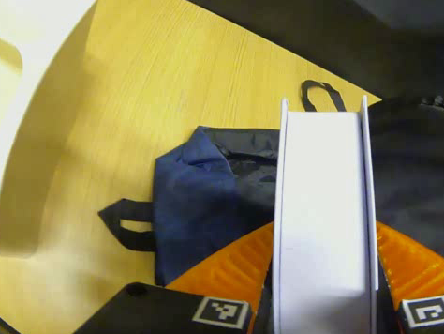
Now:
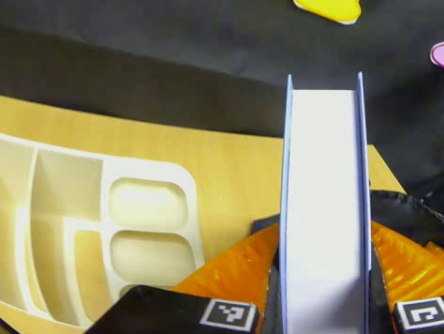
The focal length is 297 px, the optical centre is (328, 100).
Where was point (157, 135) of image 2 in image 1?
out of view
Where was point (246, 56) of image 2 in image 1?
out of view
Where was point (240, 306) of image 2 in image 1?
on the gripper
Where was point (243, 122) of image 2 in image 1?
[245, 15]
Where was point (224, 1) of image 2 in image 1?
out of view
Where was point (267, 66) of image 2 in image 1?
out of view
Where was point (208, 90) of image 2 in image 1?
out of view
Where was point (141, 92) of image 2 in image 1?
out of view
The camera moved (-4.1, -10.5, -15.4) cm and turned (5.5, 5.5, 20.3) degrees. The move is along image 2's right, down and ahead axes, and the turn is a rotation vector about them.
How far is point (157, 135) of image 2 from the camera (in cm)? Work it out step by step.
Same point in image 1: out of view, so can't triangulate
Depth ~ 50.2 cm
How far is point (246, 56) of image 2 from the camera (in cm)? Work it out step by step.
Same point in image 1: out of view, so can't triangulate
Depth ~ 51.6 cm
